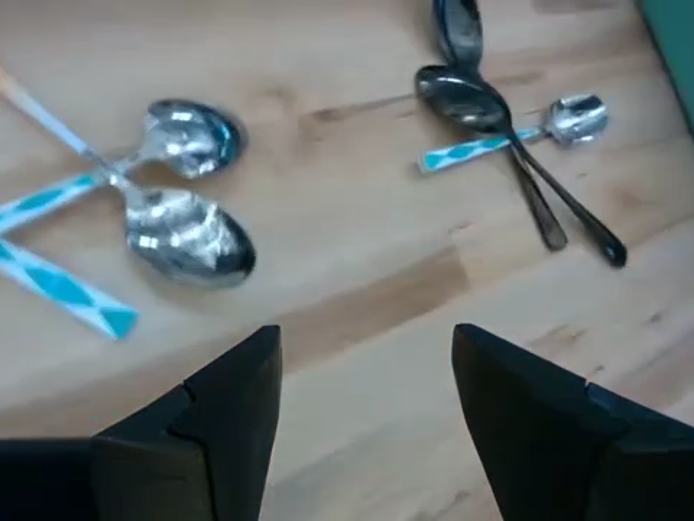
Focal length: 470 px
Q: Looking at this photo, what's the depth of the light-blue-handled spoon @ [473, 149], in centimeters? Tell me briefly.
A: Seen from the camera, the light-blue-handled spoon @ [473, 149] lies at a depth of 30 cm.
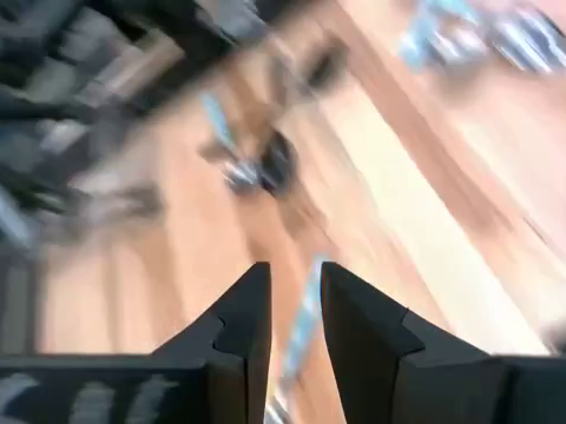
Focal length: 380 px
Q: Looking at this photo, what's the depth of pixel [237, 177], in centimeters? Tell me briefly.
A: Seen from the camera, pixel [237, 177] lies at a depth of 42 cm.
